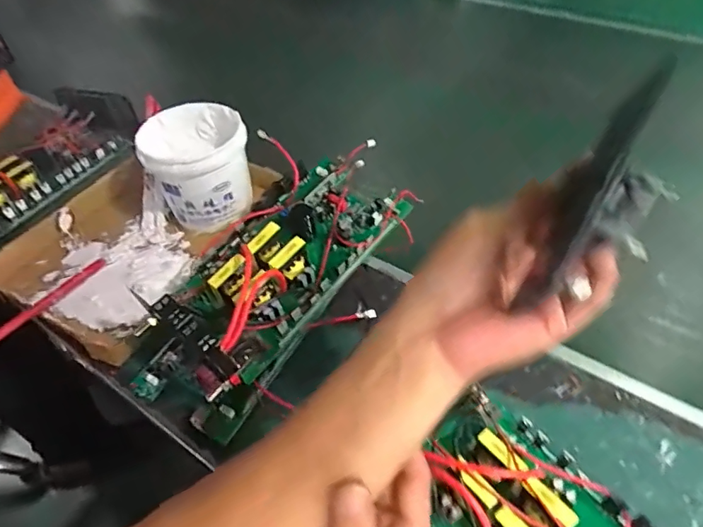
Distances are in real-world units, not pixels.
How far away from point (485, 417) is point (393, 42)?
129.8cm

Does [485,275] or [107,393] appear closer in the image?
[485,275]

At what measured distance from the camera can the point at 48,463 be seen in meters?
1.132

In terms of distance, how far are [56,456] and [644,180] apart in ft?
4.292

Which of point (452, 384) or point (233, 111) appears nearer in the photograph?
point (452, 384)

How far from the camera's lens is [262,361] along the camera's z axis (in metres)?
0.453

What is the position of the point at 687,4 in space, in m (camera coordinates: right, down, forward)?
(0.694, -0.536, 1.012)

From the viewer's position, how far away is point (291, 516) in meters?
0.268

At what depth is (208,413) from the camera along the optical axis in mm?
456

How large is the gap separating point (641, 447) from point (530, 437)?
0.096 metres

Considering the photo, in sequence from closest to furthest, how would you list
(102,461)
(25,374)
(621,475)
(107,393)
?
(621,475) < (25,374) < (107,393) < (102,461)

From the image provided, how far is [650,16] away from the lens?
1042 millimetres

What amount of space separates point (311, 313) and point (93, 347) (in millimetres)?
232

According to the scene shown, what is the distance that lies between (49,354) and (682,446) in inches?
38.46

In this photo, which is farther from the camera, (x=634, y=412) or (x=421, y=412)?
(x=634, y=412)

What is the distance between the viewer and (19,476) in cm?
112.0

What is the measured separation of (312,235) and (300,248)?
0.109ft

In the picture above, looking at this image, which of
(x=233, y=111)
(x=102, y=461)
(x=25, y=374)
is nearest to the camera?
(x=233, y=111)

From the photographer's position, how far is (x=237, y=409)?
0.465 meters

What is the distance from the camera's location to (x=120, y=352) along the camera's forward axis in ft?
1.686

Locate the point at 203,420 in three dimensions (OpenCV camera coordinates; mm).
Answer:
(-136, 145, 451)

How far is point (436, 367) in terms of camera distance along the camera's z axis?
253 millimetres

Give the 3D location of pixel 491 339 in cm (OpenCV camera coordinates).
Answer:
(7.3, 4.0, 25.4)
